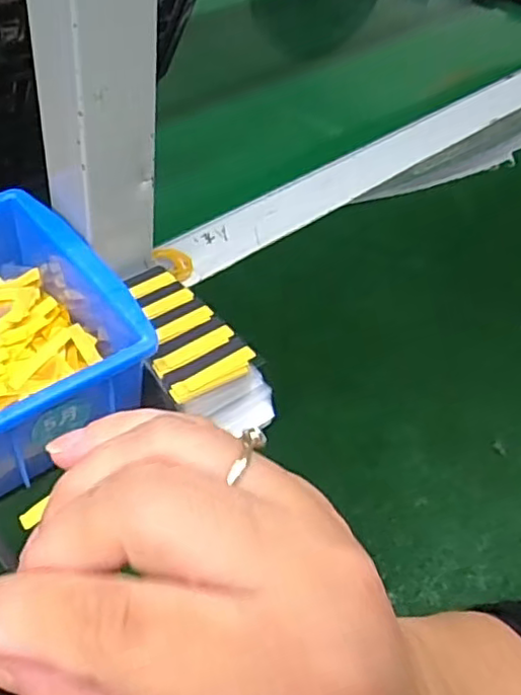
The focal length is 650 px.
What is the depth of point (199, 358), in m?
0.31
